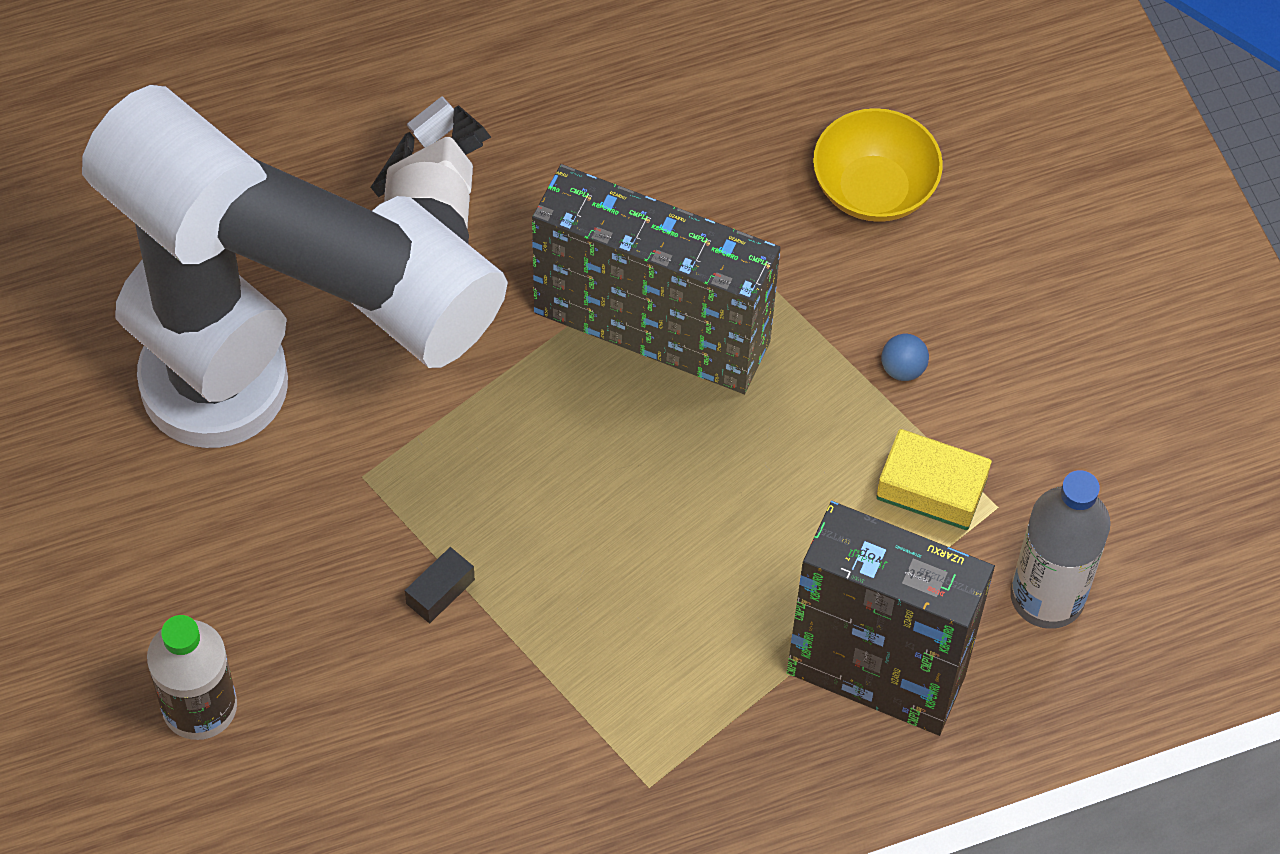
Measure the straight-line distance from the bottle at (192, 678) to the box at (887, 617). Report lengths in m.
0.57 metres
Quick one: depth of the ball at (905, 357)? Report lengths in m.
2.79 metres
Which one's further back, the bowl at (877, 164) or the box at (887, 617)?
The bowl
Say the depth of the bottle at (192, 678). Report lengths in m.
2.55 metres
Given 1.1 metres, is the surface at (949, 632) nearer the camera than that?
No
